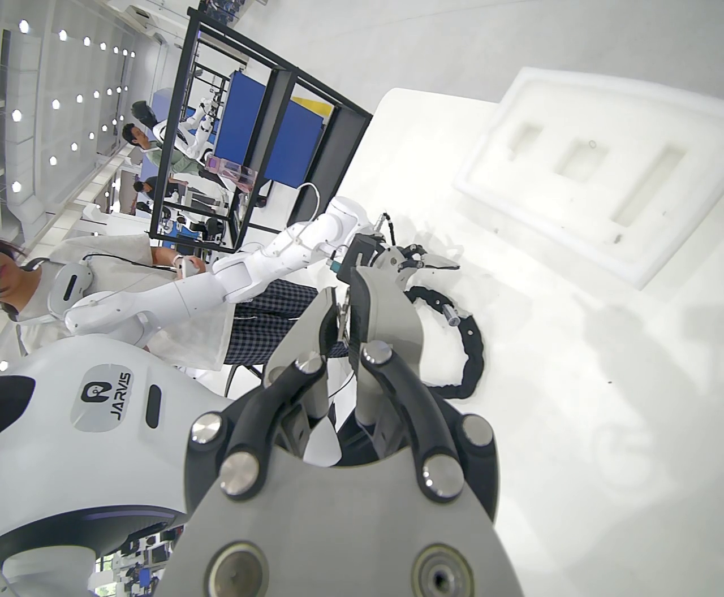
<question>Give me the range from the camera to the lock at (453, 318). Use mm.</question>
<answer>451</answer>
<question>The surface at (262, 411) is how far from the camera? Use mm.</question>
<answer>70</answer>
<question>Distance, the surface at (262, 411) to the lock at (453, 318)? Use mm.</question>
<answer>427</answer>
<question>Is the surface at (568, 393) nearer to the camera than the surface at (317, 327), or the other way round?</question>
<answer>surface at (317, 327)</answer>
